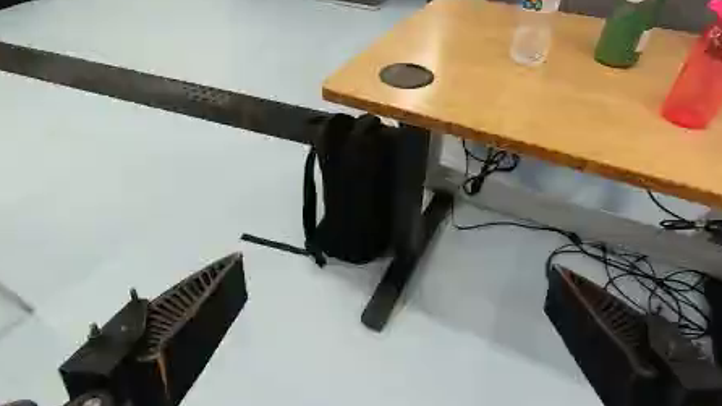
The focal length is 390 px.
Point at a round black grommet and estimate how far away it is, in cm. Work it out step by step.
Location: (407, 76)
Opposite edges: (379, 76), (433, 76)
Size in the image = 433 - 379 = 54 px
Physical size ≈ 8.9 cm
Depth = focal length · physical size / size in the image = 390 · 8.9 / 54 = 64.3 cm
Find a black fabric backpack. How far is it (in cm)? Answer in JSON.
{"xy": [353, 183], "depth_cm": 100.9}
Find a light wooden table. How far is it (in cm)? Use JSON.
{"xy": [492, 38], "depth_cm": 79.8}
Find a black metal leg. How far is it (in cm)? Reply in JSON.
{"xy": [410, 253], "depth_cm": 111.3}
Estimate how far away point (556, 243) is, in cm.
122.9
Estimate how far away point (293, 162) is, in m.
1.506
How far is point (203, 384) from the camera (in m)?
0.885
